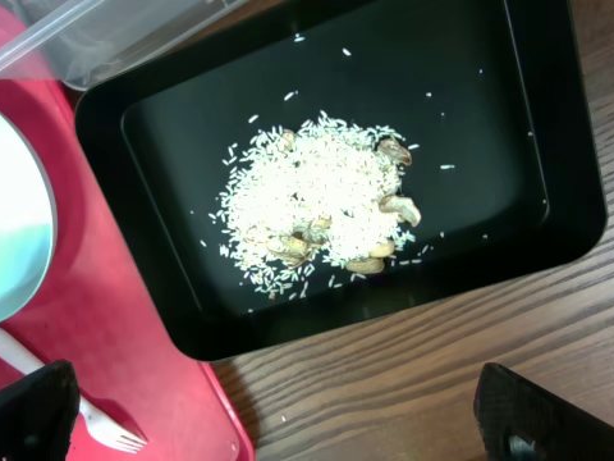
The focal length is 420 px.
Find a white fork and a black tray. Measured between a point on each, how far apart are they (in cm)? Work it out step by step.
White fork: pixel (105, 429), depth: about 33.9 cm
Black tray: pixel (161, 117), depth: about 27.3 cm
Gap across the image: about 24.7 cm
Depth gap = 33.9 - 27.3 = 6.6 cm
Straight-line distance = sqrt(gap across the image^2 + depth gap^2) = sqrt(24.7^2 + 6.6^2) = 25.6 cm
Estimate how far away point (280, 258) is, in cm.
28.9
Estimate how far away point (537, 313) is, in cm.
28.4
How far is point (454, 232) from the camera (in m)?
0.273
